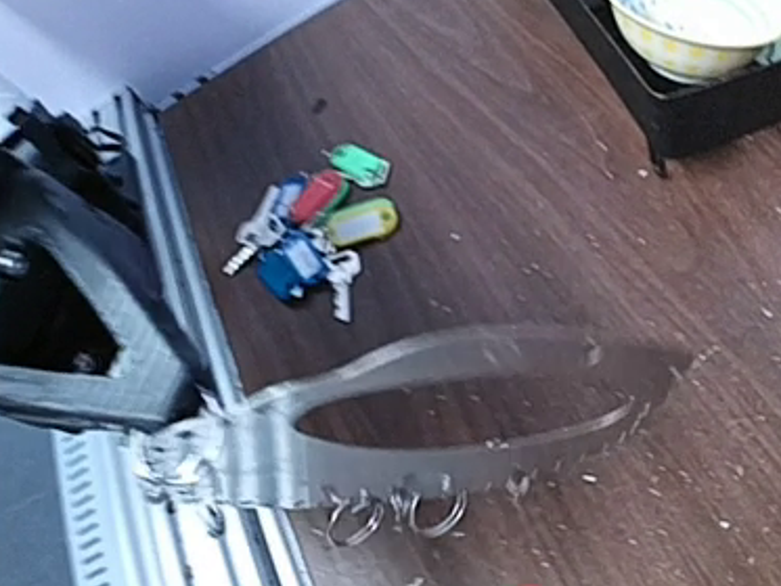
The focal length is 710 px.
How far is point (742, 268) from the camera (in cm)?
35.1
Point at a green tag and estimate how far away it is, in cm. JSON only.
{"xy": [363, 166], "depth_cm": 50.2}
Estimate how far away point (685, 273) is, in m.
0.36
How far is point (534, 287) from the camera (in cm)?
40.0
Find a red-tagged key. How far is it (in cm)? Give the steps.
Location: (325, 191)
Edges: (292, 223), (339, 176)
Size in the image = √((339 − 292)² + (223 − 176)²) = 66 px
Actual size ≈ 4.8 cm
Distance = focal length × actual size ÷ size in the image = 710 × 4.8 ÷ 66 = 51.6 cm
